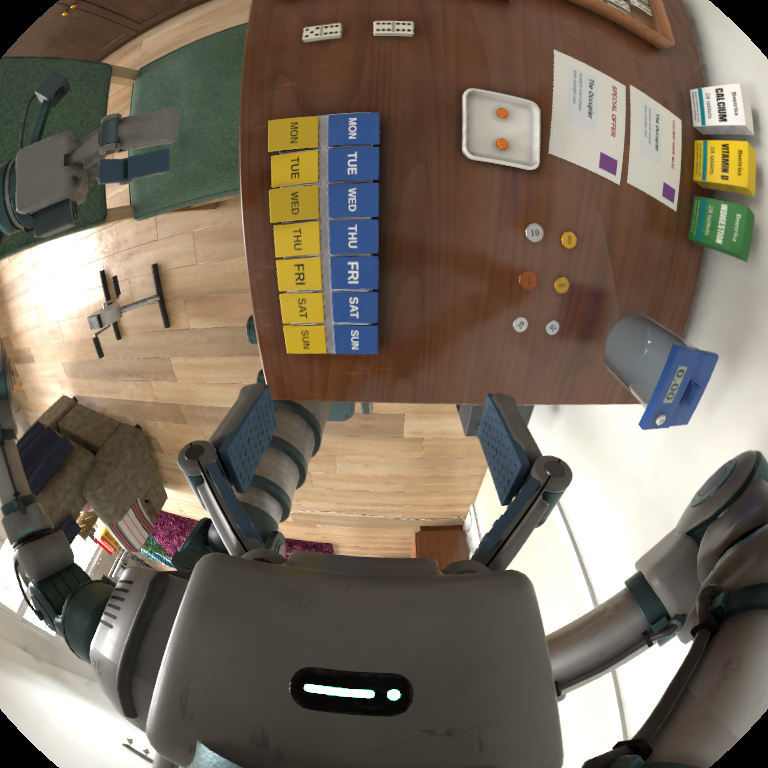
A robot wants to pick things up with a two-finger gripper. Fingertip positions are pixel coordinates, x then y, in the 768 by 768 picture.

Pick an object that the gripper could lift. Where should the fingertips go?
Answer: [[322, 46], [323, 22]]

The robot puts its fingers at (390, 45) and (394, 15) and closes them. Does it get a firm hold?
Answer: Yes

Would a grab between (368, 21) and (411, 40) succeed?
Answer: No

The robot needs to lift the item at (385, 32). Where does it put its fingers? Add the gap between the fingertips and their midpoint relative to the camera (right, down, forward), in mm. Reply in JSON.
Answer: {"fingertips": [[392, 42], [393, 18]], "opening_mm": 43, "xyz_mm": [10, -393, 168]}

